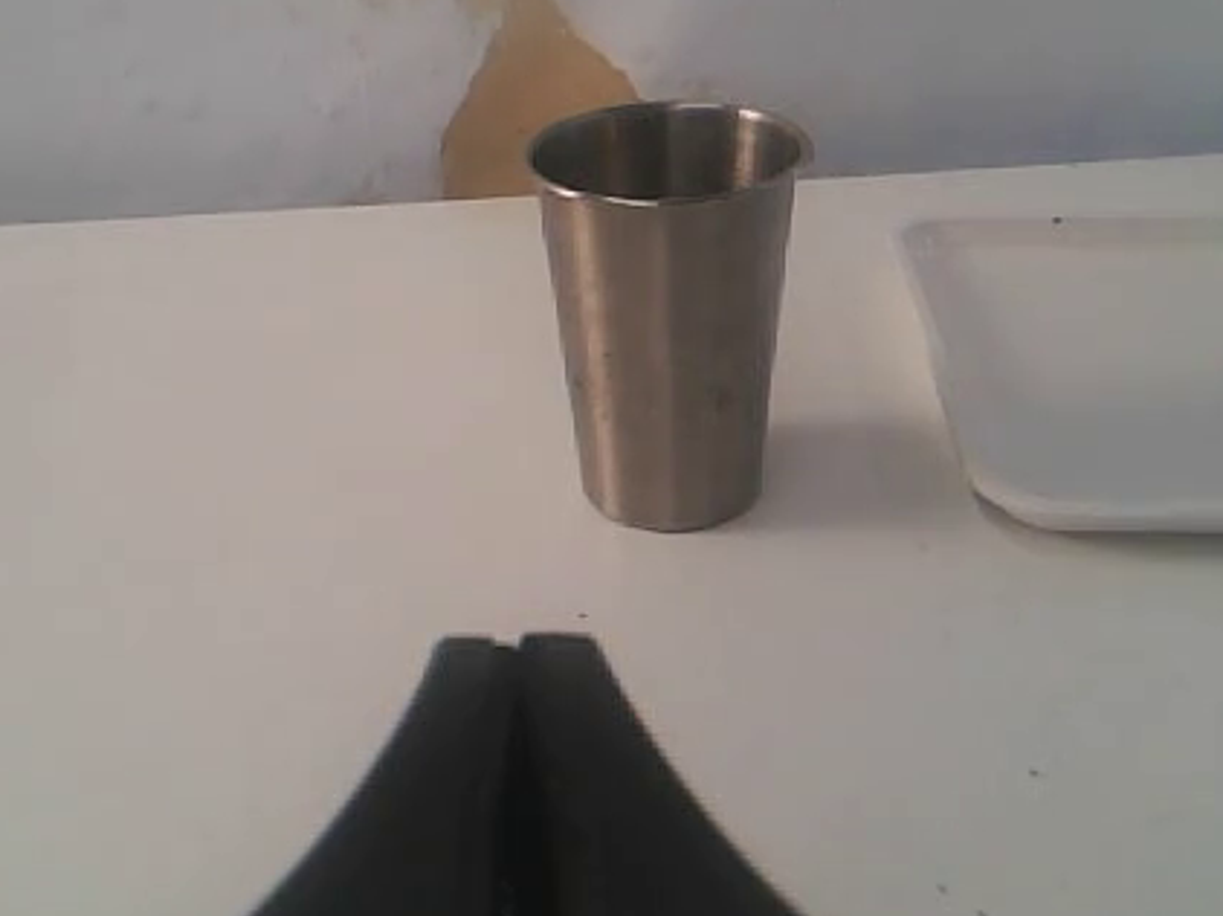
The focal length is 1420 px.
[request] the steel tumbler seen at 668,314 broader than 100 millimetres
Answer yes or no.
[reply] No
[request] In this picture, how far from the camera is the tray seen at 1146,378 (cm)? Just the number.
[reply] 53.9
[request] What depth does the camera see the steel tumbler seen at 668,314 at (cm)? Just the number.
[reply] 42.3
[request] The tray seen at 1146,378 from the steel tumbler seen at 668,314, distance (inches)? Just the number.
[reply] 8.9
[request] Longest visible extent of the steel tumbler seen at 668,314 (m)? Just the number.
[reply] 0.141
